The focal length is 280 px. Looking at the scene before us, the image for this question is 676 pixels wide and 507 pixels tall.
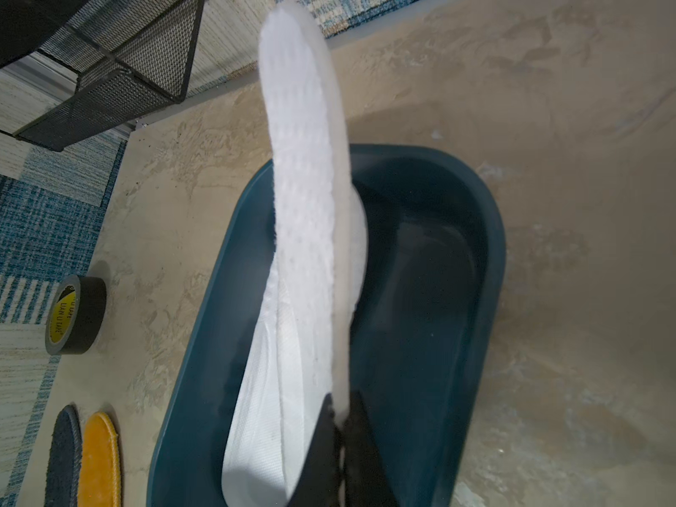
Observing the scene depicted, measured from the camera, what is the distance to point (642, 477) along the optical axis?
12.0cm

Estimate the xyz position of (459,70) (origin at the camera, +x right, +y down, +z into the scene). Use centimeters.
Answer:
(8.9, -12.6, 20.7)

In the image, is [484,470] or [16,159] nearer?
[484,470]

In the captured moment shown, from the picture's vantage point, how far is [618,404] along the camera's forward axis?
128 millimetres

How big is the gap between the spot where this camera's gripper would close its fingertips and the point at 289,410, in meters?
0.056

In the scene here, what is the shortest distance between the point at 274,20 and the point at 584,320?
0.183 m

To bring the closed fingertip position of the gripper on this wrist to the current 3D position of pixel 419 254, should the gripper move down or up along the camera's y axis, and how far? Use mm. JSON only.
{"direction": "up", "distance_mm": 50}

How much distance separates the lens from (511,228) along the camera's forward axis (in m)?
0.165

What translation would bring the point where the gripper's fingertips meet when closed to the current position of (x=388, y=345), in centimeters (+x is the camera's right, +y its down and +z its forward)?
(3.1, 0.5, 8.5)

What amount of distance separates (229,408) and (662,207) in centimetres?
27.6

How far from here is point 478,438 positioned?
15.1 cm

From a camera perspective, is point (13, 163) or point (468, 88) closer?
point (468, 88)

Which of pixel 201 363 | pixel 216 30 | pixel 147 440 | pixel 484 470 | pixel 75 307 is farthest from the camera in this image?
pixel 75 307

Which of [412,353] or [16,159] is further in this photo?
[16,159]

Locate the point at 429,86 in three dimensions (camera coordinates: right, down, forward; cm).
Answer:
(7.1, -11.9, 21.7)

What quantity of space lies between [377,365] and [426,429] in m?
0.042

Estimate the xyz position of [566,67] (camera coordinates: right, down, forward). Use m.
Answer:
(0.139, -0.105, 0.170)

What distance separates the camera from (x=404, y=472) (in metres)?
0.163

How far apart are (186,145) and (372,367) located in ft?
1.235

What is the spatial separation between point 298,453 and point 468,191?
0.144 meters

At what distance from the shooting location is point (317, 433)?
7.6cm

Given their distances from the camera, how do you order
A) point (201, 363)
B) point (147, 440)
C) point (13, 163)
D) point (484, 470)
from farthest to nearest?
point (13, 163) → point (147, 440) → point (201, 363) → point (484, 470)

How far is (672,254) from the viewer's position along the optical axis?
0.425ft

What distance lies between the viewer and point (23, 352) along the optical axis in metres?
0.475

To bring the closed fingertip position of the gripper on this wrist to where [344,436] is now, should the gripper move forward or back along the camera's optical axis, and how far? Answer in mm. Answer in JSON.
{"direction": "back", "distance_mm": 18}

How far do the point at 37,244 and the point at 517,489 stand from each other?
0.697 meters

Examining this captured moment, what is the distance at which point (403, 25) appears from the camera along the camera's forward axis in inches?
9.66
